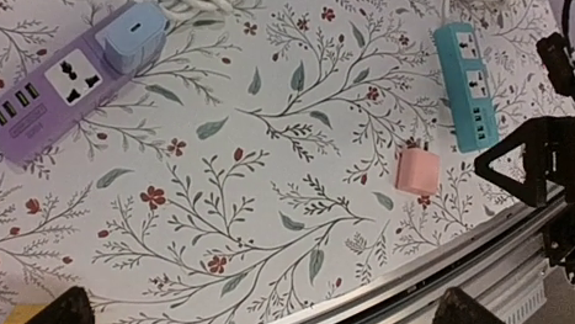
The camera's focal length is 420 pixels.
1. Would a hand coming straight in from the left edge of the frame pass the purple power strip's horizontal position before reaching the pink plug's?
yes
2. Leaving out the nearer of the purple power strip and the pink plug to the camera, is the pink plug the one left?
yes
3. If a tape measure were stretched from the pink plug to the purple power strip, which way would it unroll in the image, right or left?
left
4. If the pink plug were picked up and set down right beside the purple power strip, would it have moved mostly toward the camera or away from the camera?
toward the camera
